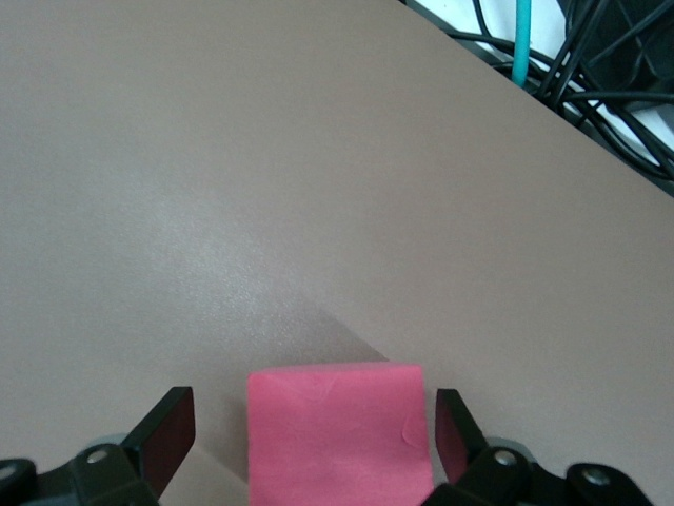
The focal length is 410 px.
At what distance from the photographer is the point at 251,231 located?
0.687ft

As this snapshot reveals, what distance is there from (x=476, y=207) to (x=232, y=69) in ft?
0.52

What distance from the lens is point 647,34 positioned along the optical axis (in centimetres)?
23.4

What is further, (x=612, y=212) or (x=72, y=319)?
(x=612, y=212)

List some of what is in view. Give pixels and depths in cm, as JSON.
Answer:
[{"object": "red block", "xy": [337, 432], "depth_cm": 13.4}]

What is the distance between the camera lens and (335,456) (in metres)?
0.13

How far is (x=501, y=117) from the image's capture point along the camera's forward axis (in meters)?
0.24

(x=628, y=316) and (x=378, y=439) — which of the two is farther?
(x=628, y=316)

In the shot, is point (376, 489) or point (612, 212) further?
point (612, 212)

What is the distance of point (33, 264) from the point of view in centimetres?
19.8

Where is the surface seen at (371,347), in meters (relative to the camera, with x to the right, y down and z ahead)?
(0.015, 0.044, 0.200)

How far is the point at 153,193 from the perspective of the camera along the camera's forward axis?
211 millimetres

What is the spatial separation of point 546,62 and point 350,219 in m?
0.16

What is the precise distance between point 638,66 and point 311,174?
0.20 metres

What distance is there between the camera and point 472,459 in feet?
0.36

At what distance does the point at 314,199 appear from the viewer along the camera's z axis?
0.708ft

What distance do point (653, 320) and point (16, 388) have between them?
31.5 centimetres

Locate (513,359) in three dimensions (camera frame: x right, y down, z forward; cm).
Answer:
(8.6, 5.1, 20.3)
